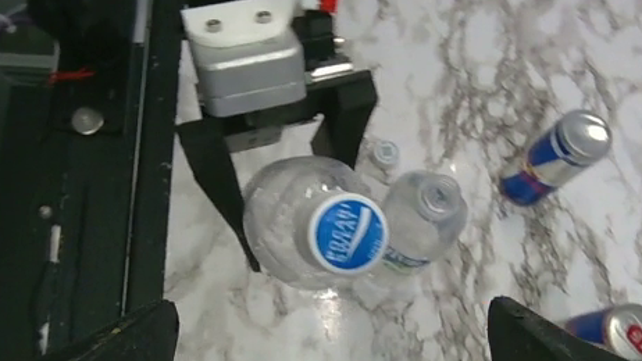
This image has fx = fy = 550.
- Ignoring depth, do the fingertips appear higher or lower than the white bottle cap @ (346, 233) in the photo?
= lower
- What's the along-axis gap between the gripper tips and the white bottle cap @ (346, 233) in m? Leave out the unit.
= 0.04
